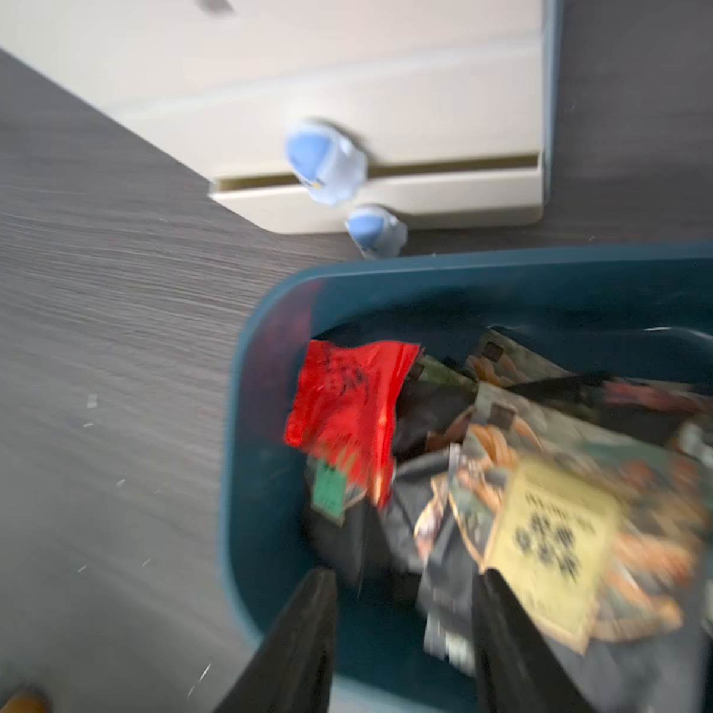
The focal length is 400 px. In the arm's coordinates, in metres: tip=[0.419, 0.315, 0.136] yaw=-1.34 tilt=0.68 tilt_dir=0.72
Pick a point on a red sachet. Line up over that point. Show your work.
Red sachet: pixel (342, 419)
Where the gripper would land: (474, 521)
Error right in the image ≈ -0.060 m
Error up in the image ≈ 0.036 m
Image right, in the arm's axes = (cos(yaw), sin(yaw)) = (cos(-1.34), sin(-1.34)) = (0.229, -0.973)
Image up, in the arm's axes = (-sin(yaw), cos(yaw)) = (0.973, 0.229)
Move = error right * image right + error up * image up = -0.060 * (0.229, -0.973) + 0.036 * (0.973, 0.229) = (0.021, 0.067) m
New position = tip + move = (0.419, 0.315) + (0.021, 0.067) = (0.440, 0.382) m
Length of the move = sqrt(0.021^2 + 0.067^2) = 0.070 m
Lined up before the move (within 0.02 m)? 0.070 >= 0.02, so no
